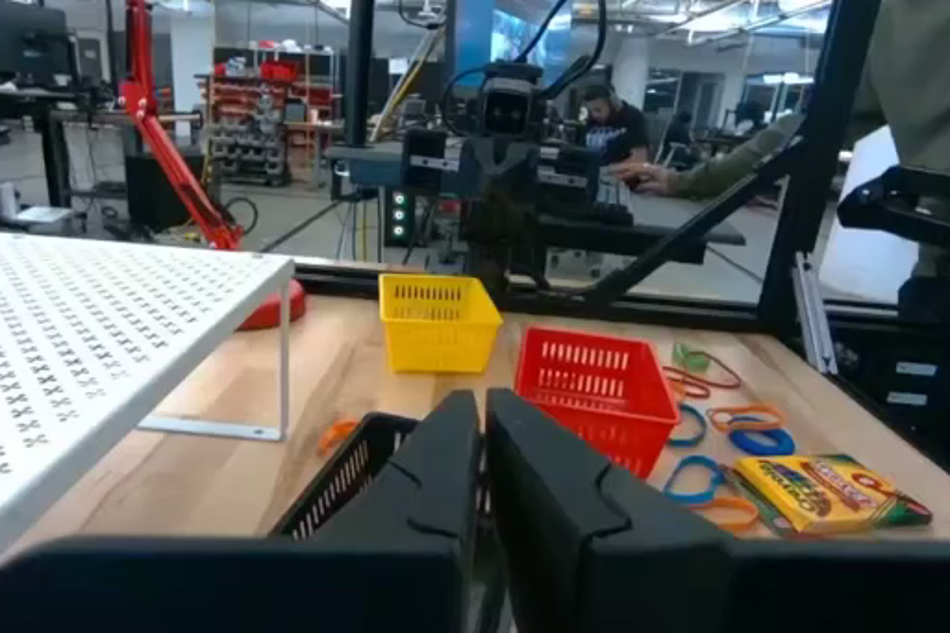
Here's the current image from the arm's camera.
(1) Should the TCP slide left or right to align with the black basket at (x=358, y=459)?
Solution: left
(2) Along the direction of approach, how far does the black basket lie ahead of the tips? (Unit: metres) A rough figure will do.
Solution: 0.21
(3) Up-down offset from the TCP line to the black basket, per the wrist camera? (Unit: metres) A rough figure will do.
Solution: down by 0.15
